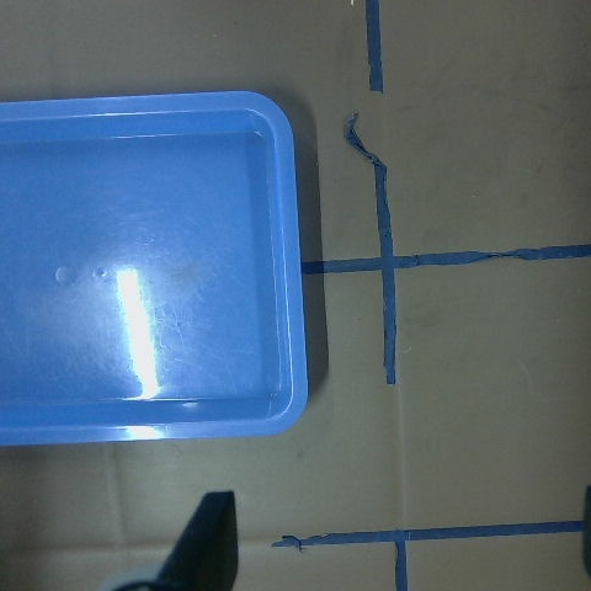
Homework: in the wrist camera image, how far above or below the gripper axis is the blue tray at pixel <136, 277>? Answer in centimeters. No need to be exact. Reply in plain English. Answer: In the end effector's frame, the blue tray at pixel <136, 277>'s up/down displacement from the approach line is 4 cm up.
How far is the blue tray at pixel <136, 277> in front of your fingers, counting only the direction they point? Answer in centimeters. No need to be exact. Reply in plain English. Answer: Depth-wise, along the approach, the blue tray at pixel <136, 277> lies in front of the fingers by 31 cm.
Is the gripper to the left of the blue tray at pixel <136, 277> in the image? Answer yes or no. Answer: No.
